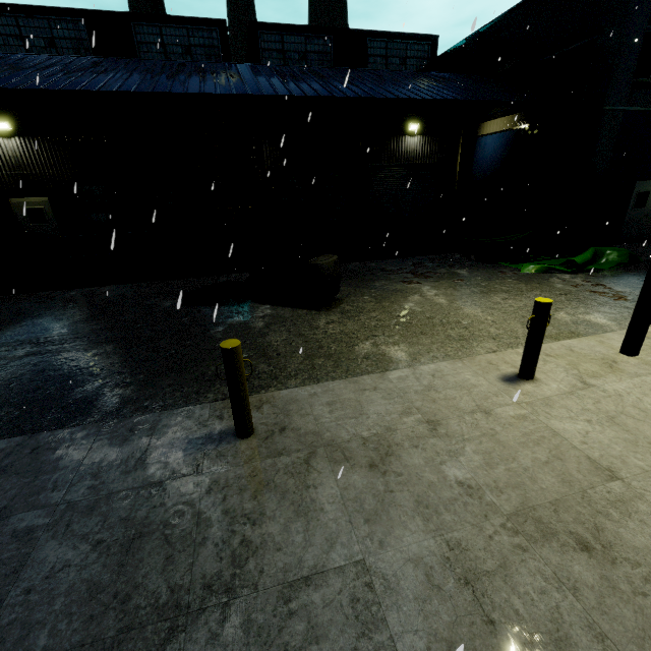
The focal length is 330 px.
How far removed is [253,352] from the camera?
6.15 m

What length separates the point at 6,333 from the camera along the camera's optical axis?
7.50 meters

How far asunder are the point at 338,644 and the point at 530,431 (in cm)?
294

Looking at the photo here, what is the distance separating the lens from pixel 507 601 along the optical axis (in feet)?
7.36

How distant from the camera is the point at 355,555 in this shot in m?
2.56

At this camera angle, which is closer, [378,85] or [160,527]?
[160,527]

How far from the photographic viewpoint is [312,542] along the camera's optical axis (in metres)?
2.67

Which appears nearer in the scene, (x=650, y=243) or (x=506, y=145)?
(x=650, y=243)

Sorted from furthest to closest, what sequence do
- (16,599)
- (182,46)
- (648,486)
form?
(182,46) → (648,486) → (16,599)

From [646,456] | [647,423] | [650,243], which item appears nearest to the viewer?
[646,456]

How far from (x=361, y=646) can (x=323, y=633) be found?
248mm

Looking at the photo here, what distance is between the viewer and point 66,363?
19.7ft

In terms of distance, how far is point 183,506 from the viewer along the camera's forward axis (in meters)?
3.02

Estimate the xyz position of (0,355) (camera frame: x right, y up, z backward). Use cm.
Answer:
(-642, -59, -643)

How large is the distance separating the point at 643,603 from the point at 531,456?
4.31ft

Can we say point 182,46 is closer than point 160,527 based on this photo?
No

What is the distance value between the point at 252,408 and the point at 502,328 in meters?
5.35

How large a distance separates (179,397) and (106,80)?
1143 centimetres

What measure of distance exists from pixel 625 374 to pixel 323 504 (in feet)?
15.8

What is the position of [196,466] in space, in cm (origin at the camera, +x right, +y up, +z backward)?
(-137, -149, -345)

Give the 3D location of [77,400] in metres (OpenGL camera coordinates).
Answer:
(-3.74, -1.13, -4.91)

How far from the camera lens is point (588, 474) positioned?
318 centimetres

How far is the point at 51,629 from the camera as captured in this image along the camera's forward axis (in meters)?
2.20
